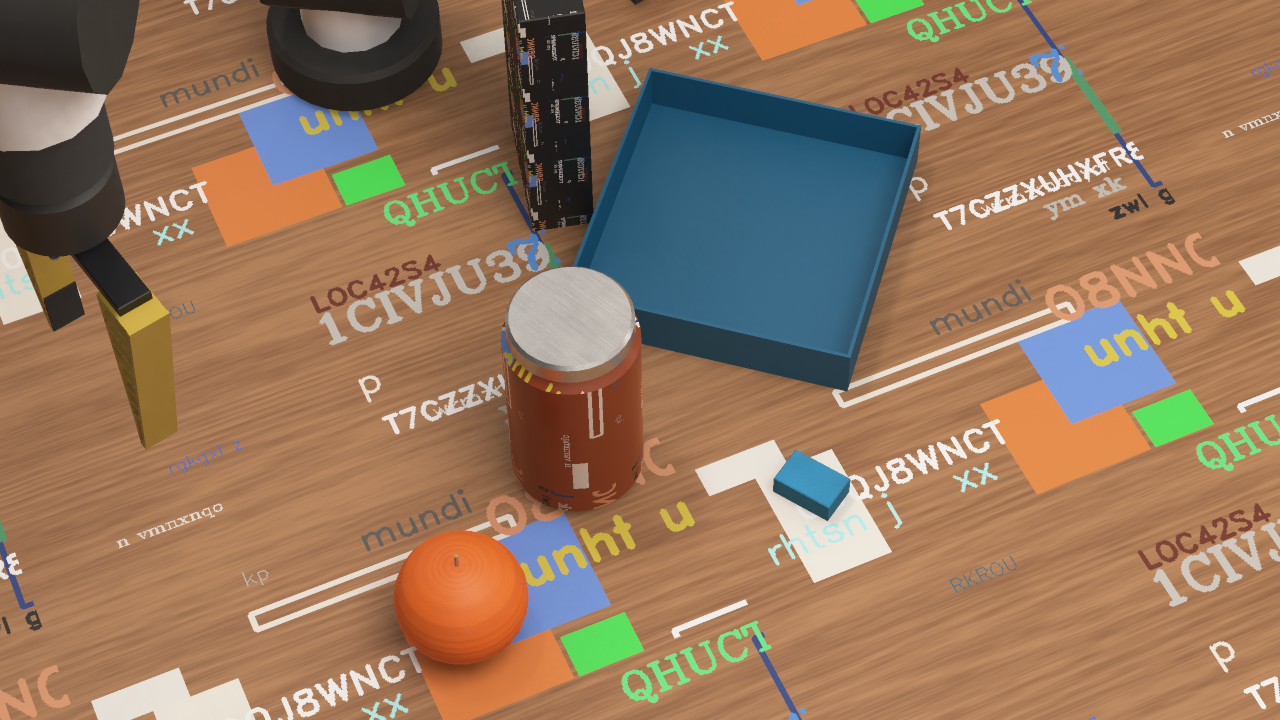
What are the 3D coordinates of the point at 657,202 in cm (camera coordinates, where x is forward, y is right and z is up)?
(175.5, 1.1, 10.1)

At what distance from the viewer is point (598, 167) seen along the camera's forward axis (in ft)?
5.827

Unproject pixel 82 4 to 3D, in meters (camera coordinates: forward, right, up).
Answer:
(1.066, -0.217, 0.139)

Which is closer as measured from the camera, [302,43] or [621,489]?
[621,489]

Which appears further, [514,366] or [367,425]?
[367,425]

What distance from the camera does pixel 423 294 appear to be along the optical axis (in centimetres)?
171.8

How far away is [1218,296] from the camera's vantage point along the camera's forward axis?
5.609 feet

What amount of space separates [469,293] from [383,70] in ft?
0.559

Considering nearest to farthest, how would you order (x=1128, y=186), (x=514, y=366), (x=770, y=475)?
(x=514, y=366)
(x=770, y=475)
(x=1128, y=186)

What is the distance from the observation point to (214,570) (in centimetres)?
160.2

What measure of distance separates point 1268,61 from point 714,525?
1.706 feet

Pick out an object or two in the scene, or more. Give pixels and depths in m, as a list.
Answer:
- tray (751, 224): 1.743 m
- block (811, 485): 1.613 m

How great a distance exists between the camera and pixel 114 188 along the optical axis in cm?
120.6

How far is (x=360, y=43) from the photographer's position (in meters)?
1.784

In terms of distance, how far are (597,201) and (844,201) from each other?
0.158 meters

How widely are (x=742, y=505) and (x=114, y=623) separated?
14.68 inches

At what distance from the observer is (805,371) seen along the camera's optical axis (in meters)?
1.667

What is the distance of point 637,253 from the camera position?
5.679ft
